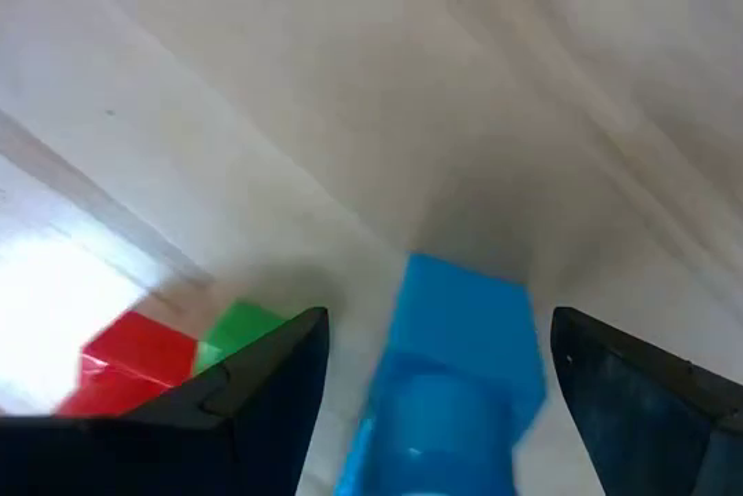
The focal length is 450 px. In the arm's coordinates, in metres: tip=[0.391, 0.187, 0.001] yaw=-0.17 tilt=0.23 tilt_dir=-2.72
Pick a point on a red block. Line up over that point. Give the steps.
Red block: pixel (134, 358)
Going straight down, the gripper lands at: (445, 329)
Error right in the picture: about -0.086 m
Error up in the picture: about -0.016 m
Picture right, in the arm's axes = (cos(yaw), sin(yaw)) = (cos(-0.17), sin(-0.17)) = (0.986, -0.169)
Picture up, in the arm's axes = (-sin(yaw), cos(yaw)) = (0.169, 0.986)
Move = error right * picture right + error up * picture up = -0.086 * (0.986, -0.169) + (-0.016) * (0.169, 0.986) = (-0.087, -0.001) m
Goal = tip + move = (0.391, 0.187) + (-0.087, -0.001) = (0.304, 0.186) m
Length of the move = sqrt((-0.087)^2 + (-0.001)^2) = 0.087 m
Already lined up (within 0.02 m)? 0.087 >= 0.02, so no
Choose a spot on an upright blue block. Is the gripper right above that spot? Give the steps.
Upright blue block: pixel (450, 365)
Going straight down, the gripper lands at: (445, 329)
Error right in the picture: about 0.003 m
Error up in the picture: about 0.010 m (measured parallel to the ground, though from here the point appears below the landing spot)
Picture right, in the arm's axes = (cos(yaw), sin(yaw)) = (cos(-0.17), sin(-0.17)) = (0.986, -0.169)
Picture up, in the arm's axes = (-sin(yaw), cos(yaw)) = (0.169, 0.986)
Move = error right * picture right + error up * picture up = 0.003 * (0.986, -0.169) + 0.010 * (0.169, 0.986) = (0.005, 0.009) m
Goal = tip + move = (0.391, 0.187) + (0.005, 0.009) = (0.396, 0.196) m
Length of the move = sqrt(0.005^2 + 0.009^2) = 0.010 m
Lined up (within 0.02 m)? 0.010 < 0.02, so yes
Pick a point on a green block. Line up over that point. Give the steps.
Green block: pixel (244, 331)
Going straight down, the gripper lands at: (445, 329)
Error right in the picture: about -0.054 m
Error up in the picture: about -0.006 m
Picture right, in the arm's axes = (cos(yaw), sin(yaw)) = (cos(-0.17), sin(-0.17)) = (0.986, -0.169)
Picture up, in the arm's axes = (-sin(yaw), cos(yaw)) = (0.169, 0.986)
Move = error right * picture right + error up * picture up = -0.054 * (0.986, -0.169) + (-0.006) * (0.169, 0.986) = (-0.054, 0.003) m
Goal = tip + move = (0.391, 0.187) + (-0.054, 0.003) = (0.337, 0.190) m
Length of the move = sqrt((-0.054)^2 + 0.003^2) = 0.054 m
Already lined up (within 0.02 m)? 0.054 >= 0.02, so no
